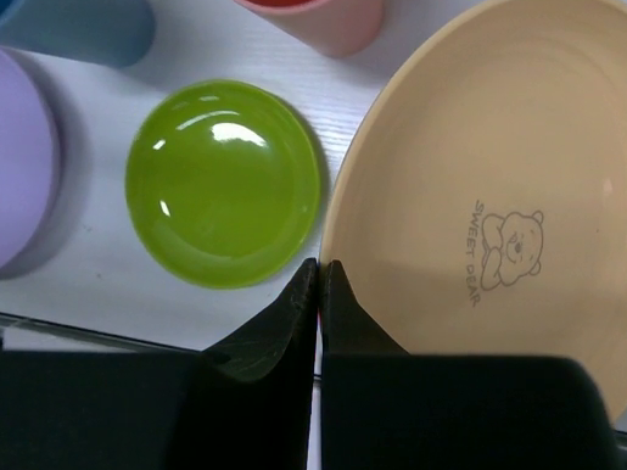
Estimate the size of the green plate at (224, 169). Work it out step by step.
Physical size ~ 15.2 cm
Opposite edges: (166, 268), (278, 100)
Apparent size = sqrt((278 - 166)**2 + (268 - 100)**2) = 202 px
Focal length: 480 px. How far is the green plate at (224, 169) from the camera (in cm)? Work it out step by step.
Distance from the camera = focal length * physical size / apparent size = 480 * 15.2 / 202 = 36.1 cm
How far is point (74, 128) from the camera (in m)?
0.386
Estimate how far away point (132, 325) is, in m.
0.384
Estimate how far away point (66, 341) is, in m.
0.390
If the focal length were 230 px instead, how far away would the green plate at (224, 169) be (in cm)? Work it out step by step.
Distance from the camera = focal length * physical size / apparent size = 230 * 15.2 / 202 = 17.3 cm
